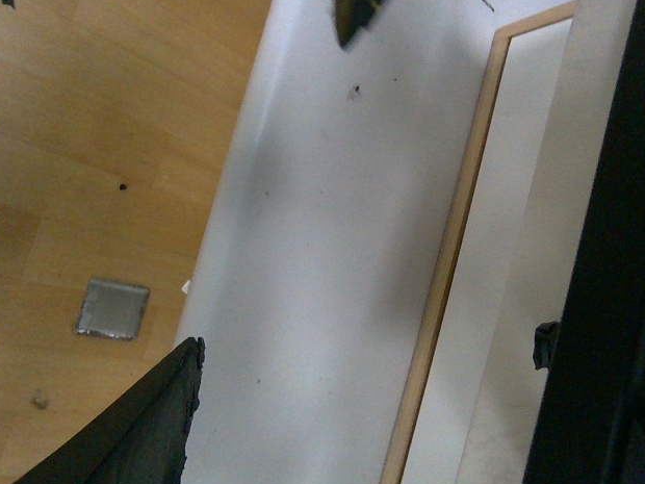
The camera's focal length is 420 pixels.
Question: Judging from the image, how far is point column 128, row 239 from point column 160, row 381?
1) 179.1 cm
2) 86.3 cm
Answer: 2)

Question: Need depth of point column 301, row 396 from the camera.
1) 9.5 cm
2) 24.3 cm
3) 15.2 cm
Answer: 2)

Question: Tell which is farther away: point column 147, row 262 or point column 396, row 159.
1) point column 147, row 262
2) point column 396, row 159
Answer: 1)

